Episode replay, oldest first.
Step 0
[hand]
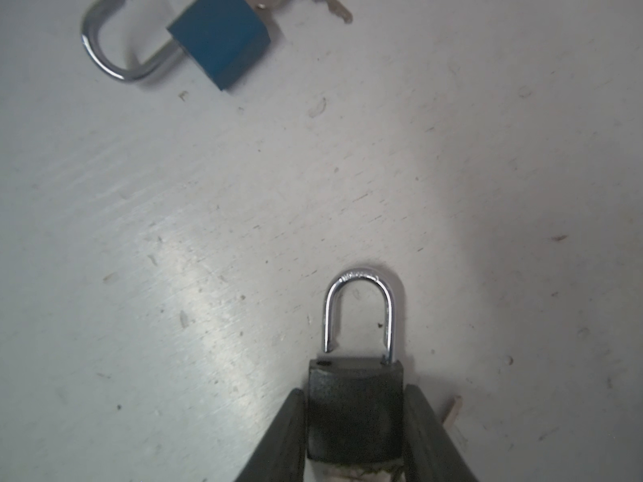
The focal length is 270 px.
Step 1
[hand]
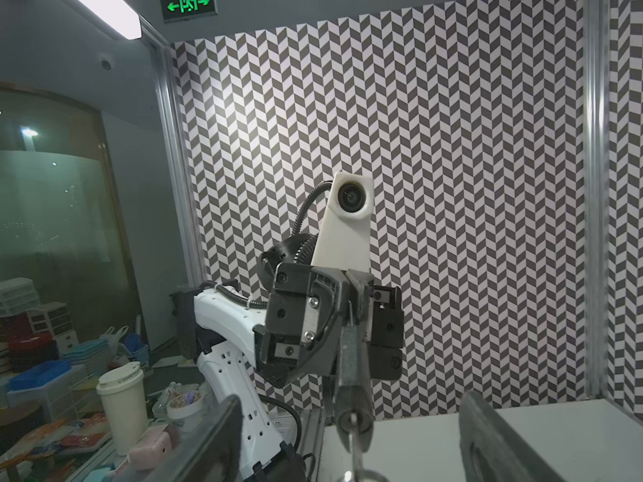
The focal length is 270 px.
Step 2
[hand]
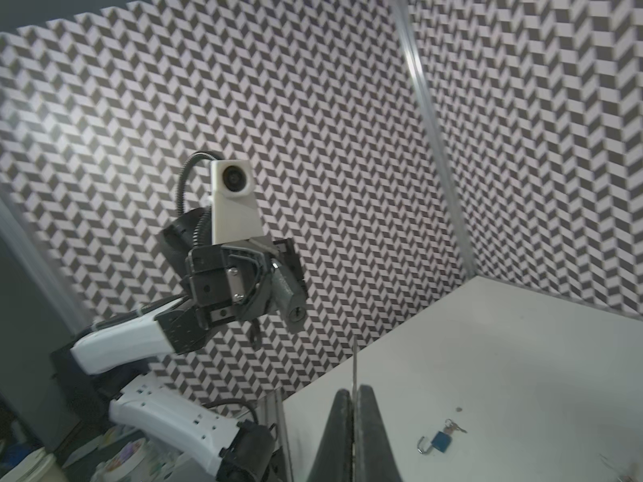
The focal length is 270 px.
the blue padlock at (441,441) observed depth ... 422 mm
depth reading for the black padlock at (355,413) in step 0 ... 79 mm
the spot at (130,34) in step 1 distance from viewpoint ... 599 mm
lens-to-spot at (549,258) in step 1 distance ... 625 mm
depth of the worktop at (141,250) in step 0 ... 99 mm
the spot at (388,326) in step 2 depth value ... 851 mm
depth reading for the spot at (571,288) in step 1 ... 623 mm
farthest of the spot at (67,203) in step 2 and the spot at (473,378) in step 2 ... the spot at (67,203) in step 2
